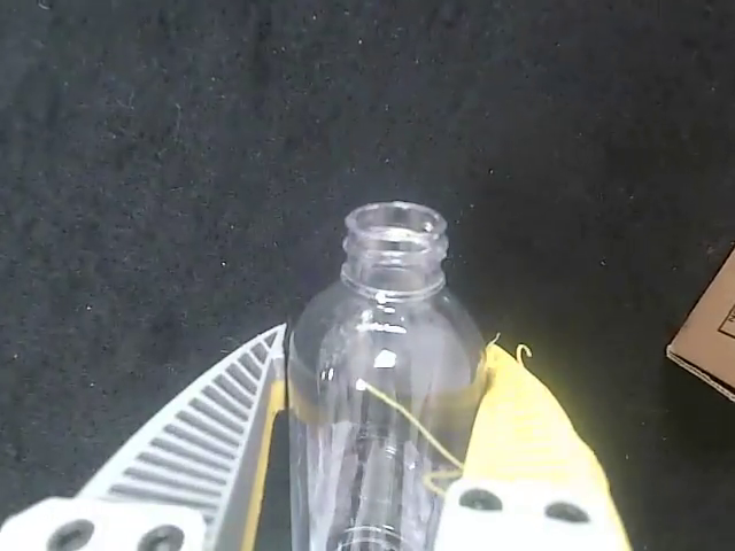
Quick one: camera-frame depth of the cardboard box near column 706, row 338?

That's 0.170 metres.

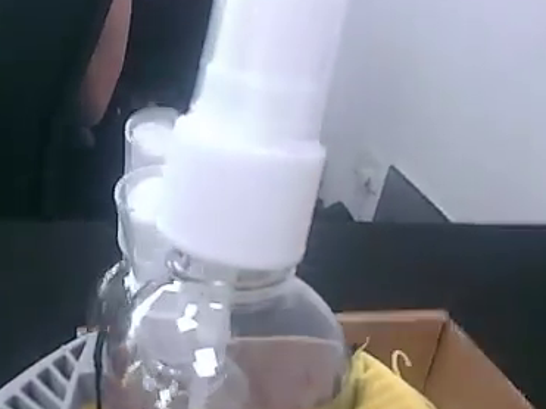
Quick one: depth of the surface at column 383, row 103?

That's 1.393 metres.

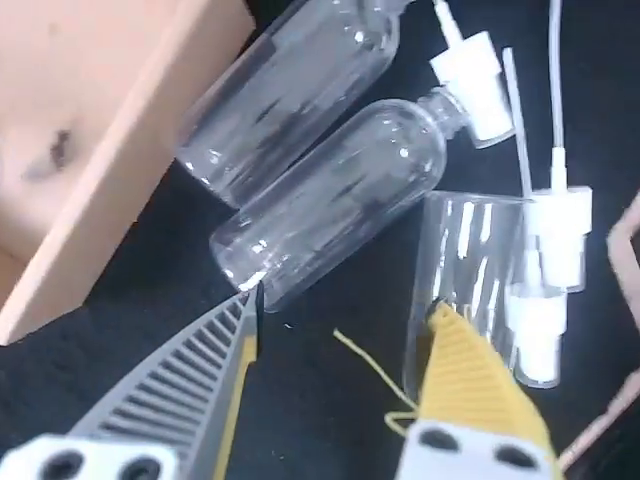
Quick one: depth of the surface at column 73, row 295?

That's 0.200 metres.

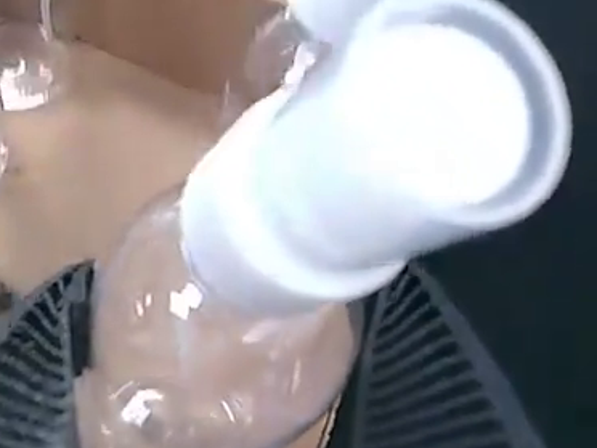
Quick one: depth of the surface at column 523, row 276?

That's 0.240 metres.

